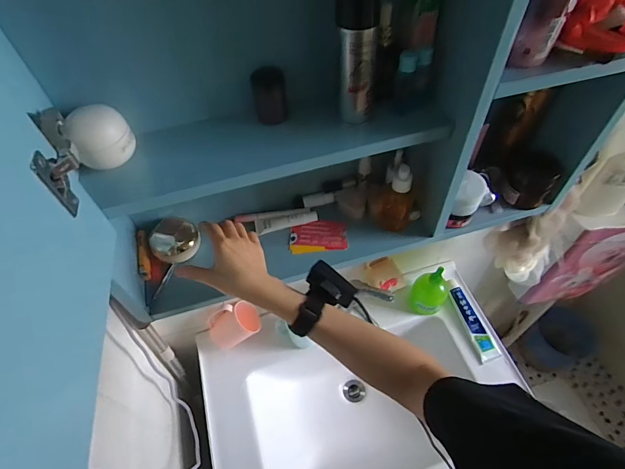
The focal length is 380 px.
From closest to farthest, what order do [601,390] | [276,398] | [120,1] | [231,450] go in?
[120,1]
[231,450]
[276,398]
[601,390]

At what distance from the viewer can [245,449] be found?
0.791 meters

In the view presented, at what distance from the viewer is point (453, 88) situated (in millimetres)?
444

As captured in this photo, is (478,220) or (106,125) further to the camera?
(478,220)

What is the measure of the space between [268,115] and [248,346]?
2.010ft

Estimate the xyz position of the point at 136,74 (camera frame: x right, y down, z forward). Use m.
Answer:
(-0.217, -0.198, 0.469)

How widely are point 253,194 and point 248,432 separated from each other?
0.530 meters

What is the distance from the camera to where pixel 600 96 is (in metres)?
0.508

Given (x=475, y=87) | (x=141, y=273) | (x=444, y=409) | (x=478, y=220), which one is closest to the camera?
(x=444, y=409)

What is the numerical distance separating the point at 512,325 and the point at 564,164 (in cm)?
90.1

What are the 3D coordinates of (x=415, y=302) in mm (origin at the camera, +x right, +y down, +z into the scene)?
(254, 167, 918)

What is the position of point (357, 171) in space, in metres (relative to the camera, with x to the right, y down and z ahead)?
(0.074, -0.103, 0.620)

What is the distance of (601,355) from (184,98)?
172.2 cm

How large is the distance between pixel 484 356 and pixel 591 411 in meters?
0.870

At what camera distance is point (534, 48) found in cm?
39.7

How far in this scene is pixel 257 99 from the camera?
1.489 feet

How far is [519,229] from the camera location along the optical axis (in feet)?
2.294

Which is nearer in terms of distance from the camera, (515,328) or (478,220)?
(478,220)

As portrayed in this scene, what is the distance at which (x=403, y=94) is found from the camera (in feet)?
1.474

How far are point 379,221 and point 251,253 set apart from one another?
227mm

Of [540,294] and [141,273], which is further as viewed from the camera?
[540,294]

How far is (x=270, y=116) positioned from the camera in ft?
1.540

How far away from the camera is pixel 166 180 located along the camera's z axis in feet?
1.587
